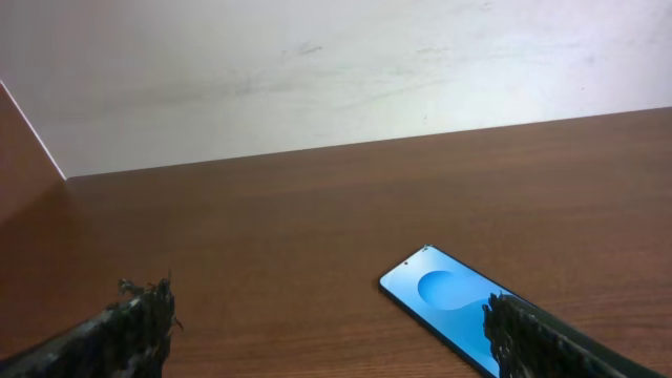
How far ahead of the fingertips is the phone at 442,292, measured along the gripper's pointing direction?
A: 16cm
B: 43cm
C: 26cm
D: 70cm

A

The phone at 442,292, left of the hand or right of it?
A: left
B: right

B

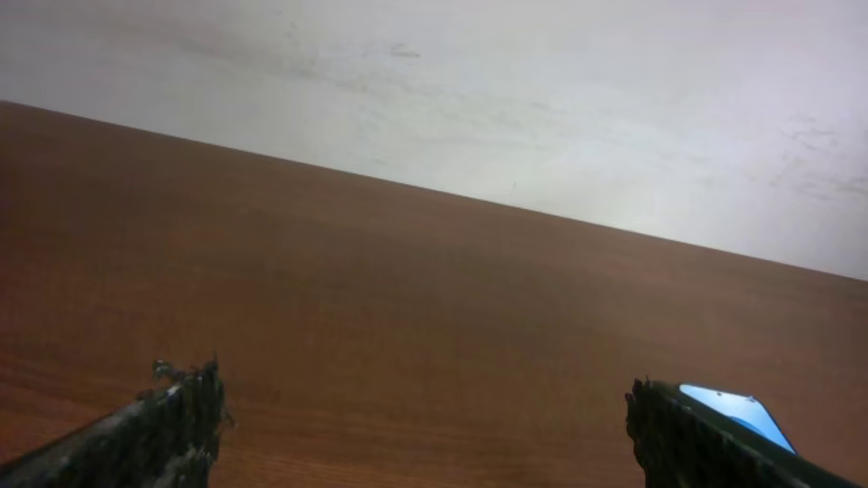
How far ahead of the fingertips is the phone at 739,407, measured along the gripper's pointing direction?
A: 9cm
B: 19cm

B

The phone at 739,407, left of the hand or right of it?
A: right
B: left

A

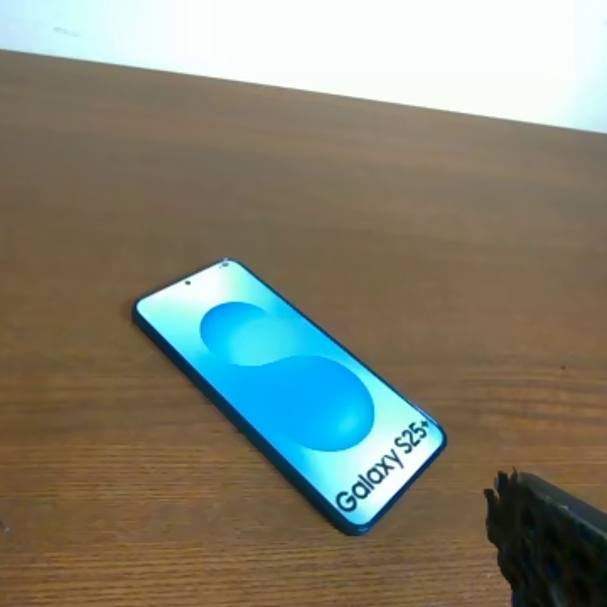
How far ahead of the fingertips is the phone at 341,432, measured along the gripper's pointing direction?
A: 6cm
B: 13cm

B

The phone at 341,432, left of the hand or right of it?
A: left
B: right

B

